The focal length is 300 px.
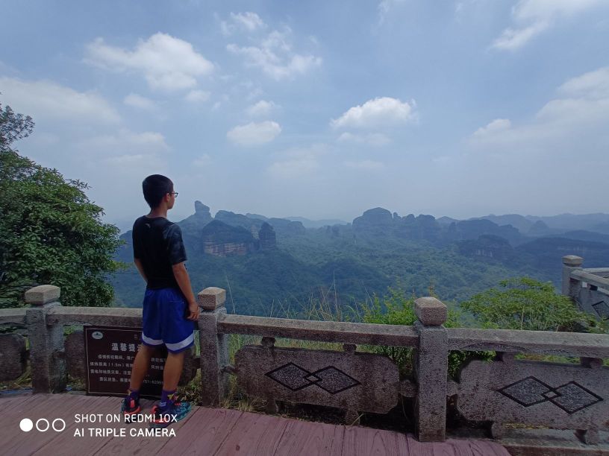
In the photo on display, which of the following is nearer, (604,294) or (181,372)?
(181,372)

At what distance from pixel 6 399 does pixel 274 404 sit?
8.13 ft

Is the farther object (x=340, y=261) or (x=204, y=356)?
(x=340, y=261)

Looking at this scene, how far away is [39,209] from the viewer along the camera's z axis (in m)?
5.48

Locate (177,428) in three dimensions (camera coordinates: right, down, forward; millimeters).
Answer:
(-990, 1574, 2340)

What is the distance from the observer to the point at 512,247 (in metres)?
78.1

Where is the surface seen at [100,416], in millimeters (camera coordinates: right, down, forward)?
(-1705, 1580, 2498)

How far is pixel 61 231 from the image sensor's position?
5.82m

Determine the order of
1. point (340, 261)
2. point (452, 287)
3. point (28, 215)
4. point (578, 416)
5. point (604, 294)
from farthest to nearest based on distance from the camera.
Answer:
1. point (340, 261)
2. point (452, 287)
3. point (604, 294)
4. point (28, 215)
5. point (578, 416)

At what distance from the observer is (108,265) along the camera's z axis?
6672 millimetres

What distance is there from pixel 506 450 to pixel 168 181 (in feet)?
10.6

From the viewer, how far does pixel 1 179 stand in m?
5.15

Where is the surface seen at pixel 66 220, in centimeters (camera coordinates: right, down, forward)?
(-453, -13, 568)

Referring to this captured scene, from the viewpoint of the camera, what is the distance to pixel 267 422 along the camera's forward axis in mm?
2412

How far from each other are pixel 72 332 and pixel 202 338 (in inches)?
54.1

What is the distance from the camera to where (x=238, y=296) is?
4894 centimetres

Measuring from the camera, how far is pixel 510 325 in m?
4.93

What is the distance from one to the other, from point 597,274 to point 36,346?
11.0 m

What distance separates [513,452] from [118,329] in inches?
132

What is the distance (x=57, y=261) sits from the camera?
5.48 m

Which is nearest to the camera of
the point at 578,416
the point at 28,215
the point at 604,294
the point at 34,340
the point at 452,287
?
the point at 578,416

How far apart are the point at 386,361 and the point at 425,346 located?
13.9 inches
